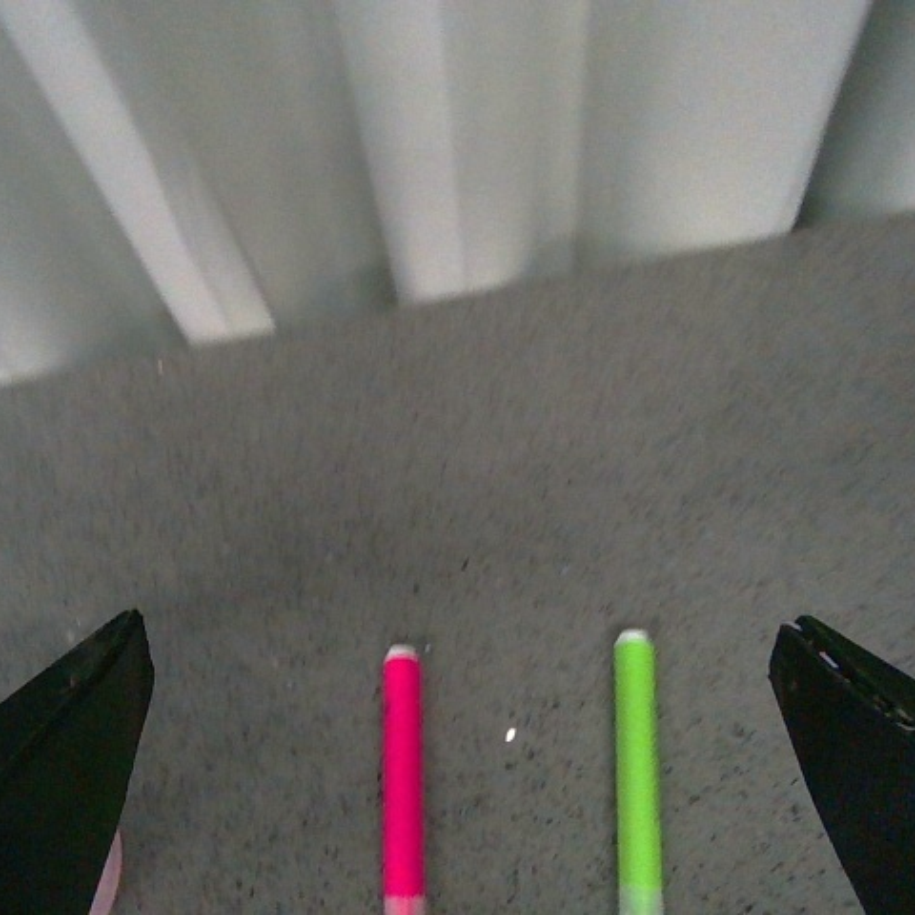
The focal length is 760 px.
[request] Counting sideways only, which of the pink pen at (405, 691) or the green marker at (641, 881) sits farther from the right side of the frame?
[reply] the pink pen
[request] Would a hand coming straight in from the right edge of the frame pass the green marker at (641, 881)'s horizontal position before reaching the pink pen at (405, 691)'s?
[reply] yes
